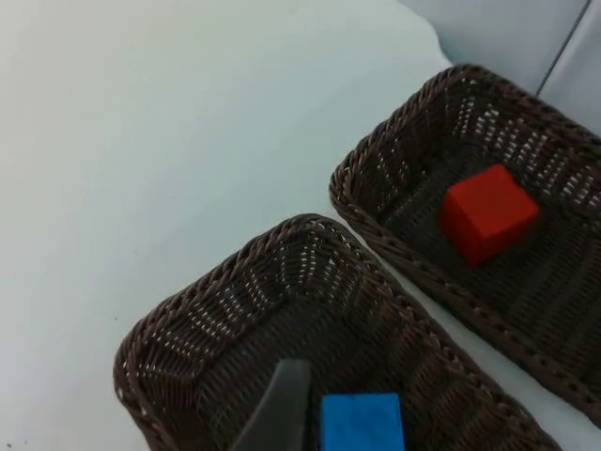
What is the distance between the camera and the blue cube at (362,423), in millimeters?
358 mm

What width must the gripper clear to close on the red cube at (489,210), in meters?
0.065 m

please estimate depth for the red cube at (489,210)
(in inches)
16.7 in

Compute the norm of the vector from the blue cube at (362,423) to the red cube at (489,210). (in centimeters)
18.1 cm

